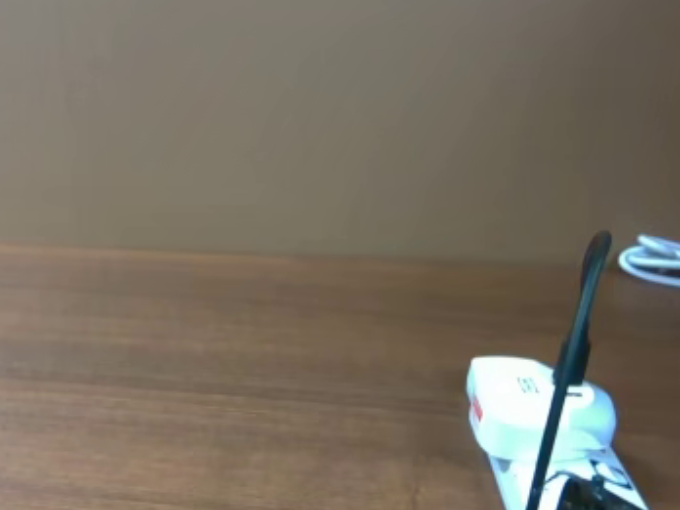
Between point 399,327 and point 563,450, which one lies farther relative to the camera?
point 399,327

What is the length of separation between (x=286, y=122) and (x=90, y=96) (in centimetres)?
18.2

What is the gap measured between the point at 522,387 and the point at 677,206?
368mm

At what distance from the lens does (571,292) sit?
60.0 centimetres

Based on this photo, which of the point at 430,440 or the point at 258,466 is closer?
the point at 258,466

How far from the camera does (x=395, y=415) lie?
41.5 cm

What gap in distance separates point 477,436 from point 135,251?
39.6 cm

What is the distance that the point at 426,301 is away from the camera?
1.848ft

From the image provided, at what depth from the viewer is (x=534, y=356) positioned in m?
0.495

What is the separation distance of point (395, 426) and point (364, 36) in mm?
333

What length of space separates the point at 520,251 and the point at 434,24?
233mm

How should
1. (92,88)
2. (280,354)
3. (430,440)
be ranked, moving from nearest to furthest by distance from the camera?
1. (430,440)
2. (280,354)
3. (92,88)

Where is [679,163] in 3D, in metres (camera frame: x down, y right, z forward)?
(-0.082, 0.302, 0.620)

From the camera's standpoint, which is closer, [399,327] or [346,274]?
[399,327]

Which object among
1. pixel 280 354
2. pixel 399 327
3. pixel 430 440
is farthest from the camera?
pixel 399 327

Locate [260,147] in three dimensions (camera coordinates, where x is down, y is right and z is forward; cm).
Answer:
(-10.0, -7.5, 59.2)

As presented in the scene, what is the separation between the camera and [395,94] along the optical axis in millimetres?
579

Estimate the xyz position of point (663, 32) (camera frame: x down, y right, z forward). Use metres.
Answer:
(-0.184, 0.265, 0.572)

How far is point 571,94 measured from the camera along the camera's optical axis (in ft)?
1.933

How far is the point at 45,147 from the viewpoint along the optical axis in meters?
0.579

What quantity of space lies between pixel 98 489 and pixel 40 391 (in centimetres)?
10.6

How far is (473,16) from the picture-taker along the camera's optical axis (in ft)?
1.826

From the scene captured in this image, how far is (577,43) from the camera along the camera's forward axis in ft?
1.874
